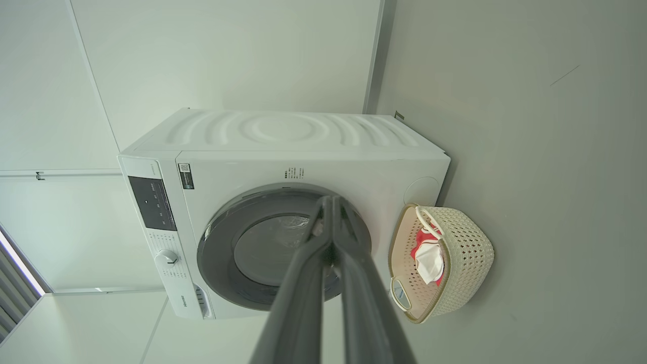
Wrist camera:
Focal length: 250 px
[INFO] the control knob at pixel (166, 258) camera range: 0.621 m
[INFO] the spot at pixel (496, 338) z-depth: 0.533 m
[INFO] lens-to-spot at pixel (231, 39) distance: 0.885 m
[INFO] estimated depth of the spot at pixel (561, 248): 0.423 m
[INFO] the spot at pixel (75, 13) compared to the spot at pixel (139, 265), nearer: The spot at pixel (75, 13)
